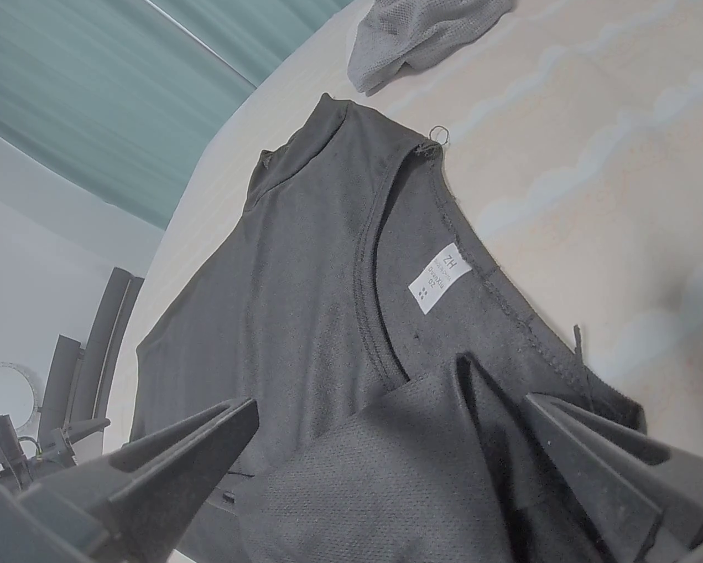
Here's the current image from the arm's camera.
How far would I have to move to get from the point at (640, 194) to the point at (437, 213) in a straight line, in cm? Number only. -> 9.6
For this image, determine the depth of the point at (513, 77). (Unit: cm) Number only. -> 14.0
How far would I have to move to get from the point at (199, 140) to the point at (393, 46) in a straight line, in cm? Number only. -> 183.5
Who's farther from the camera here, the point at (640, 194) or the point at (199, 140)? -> point at (199, 140)
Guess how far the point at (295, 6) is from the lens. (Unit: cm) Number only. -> 95.5
